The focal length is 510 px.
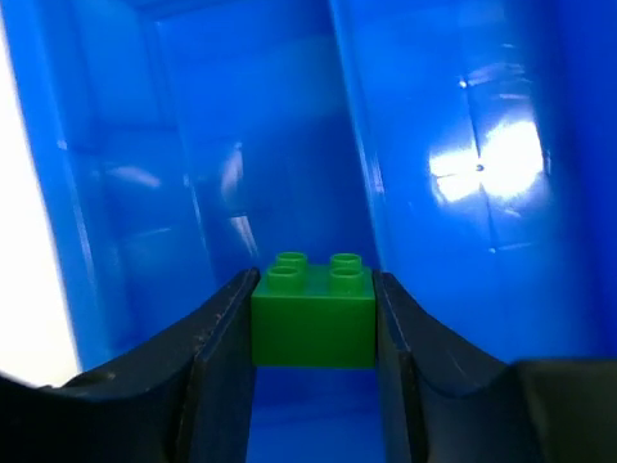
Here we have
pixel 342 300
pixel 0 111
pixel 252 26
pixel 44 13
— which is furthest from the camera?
pixel 0 111

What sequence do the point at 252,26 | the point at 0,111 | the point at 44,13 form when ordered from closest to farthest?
1. the point at 44,13
2. the point at 252,26
3. the point at 0,111

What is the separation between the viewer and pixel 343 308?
0.399 ft

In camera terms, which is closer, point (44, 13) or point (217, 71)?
point (44, 13)

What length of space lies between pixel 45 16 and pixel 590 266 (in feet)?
0.69

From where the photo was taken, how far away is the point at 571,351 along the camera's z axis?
0.20 meters

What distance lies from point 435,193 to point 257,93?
0.09 meters

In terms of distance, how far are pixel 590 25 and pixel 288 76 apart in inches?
4.53

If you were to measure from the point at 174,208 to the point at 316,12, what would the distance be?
3.86 inches

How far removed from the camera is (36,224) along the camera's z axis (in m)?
0.24

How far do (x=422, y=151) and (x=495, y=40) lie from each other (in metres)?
0.05

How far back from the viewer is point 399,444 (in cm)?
8.2

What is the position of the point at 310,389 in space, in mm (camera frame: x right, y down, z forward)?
(1, 68, 221)

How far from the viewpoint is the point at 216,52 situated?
0.21m

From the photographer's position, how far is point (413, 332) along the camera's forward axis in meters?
0.09

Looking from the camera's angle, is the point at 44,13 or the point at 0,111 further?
the point at 0,111

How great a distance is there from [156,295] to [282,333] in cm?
6.6

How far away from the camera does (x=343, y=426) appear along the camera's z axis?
199 mm

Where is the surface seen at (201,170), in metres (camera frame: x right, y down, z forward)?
(-0.046, -0.026, 0.218)

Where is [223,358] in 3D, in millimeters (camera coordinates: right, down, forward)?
(-16, 24, 98)

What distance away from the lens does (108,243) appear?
15.3 cm

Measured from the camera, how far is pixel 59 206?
0.478 feet

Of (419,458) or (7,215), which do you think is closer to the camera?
(419,458)
